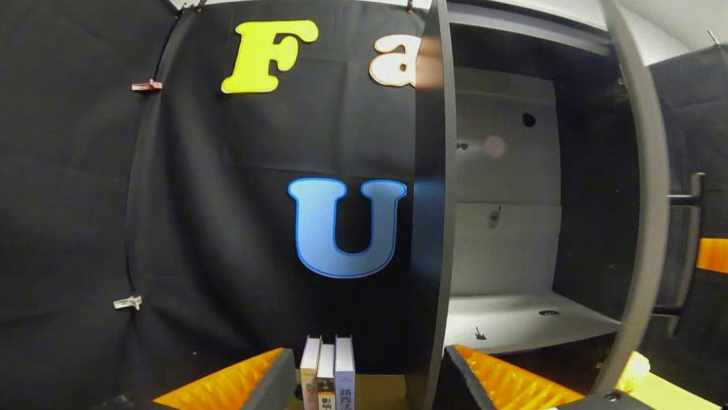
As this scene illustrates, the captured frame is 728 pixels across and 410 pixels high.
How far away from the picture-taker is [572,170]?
0.613 metres

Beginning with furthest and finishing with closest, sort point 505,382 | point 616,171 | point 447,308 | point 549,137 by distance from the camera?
point 549,137, point 616,171, point 447,308, point 505,382

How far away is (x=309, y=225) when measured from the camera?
836mm

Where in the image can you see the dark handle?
[695, 220]

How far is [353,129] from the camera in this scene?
86.3cm

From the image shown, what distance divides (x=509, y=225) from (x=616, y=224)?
25.8 cm

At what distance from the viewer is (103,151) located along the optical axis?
0.603m

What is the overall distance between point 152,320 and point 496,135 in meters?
1.134

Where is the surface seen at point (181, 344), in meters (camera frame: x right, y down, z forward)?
(-0.588, 0.505, 0.783)

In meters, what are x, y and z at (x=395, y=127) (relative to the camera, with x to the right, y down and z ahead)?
(0.091, -0.254, 0.871)

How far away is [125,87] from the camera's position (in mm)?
644

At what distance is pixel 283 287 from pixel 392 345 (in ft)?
1.226

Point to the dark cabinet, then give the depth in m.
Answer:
(501, 210), 0.664 m

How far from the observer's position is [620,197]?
0.437 metres

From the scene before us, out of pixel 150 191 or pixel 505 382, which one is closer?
pixel 505 382

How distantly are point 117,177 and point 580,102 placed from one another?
1204 millimetres

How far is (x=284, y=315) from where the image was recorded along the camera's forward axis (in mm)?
830

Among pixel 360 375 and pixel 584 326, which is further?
pixel 360 375

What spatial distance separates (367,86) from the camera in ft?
2.882
